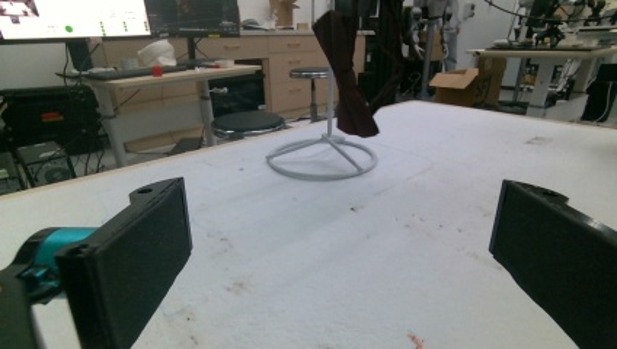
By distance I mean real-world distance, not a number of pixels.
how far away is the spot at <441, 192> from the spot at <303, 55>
About 310.6cm.
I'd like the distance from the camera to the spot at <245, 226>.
About 26.3cm.
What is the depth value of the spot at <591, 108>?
About 277.7cm.
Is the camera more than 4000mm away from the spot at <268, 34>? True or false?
False.
